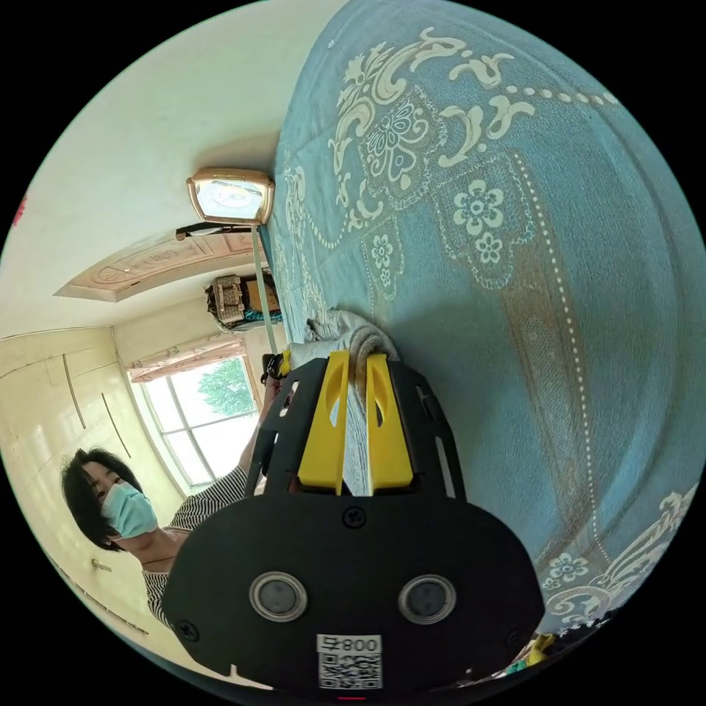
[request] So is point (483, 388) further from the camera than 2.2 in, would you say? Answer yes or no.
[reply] yes
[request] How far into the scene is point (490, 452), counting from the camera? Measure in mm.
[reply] approx. 110 mm
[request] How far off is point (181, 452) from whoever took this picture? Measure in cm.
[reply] approx. 254.3 cm
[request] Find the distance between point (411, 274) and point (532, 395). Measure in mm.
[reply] approx. 115 mm
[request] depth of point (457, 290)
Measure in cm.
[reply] approx. 11.3 cm
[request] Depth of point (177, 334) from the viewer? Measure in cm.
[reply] approx. 209.4 cm
